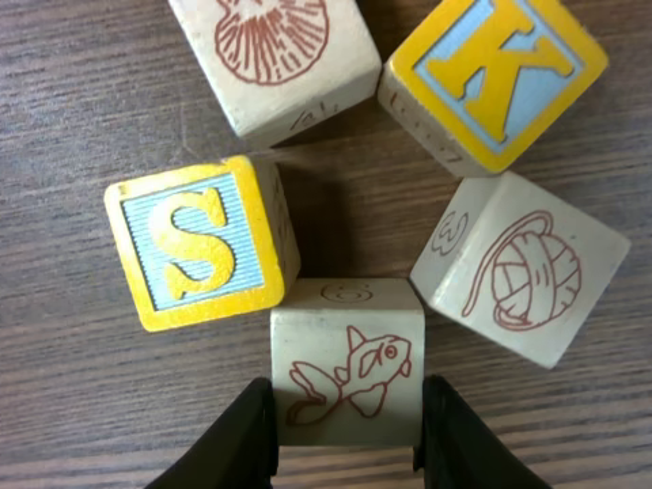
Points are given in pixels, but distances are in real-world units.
The distance separating the spot at (x=550, y=129) and the spot at (x=385, y=338) is roughly 69 mm.
Given the spot at (x=550, y=129) and the spot at (x=385, y=338), the farther one from the lens is the spot at (x=550, y=129).
The spot at (x=386, y=224) is at a depth of 113 mm.
The straight-line distance between the spot at (x=21, y=351) and the spot at (x=393, y=410) is 103 mm.
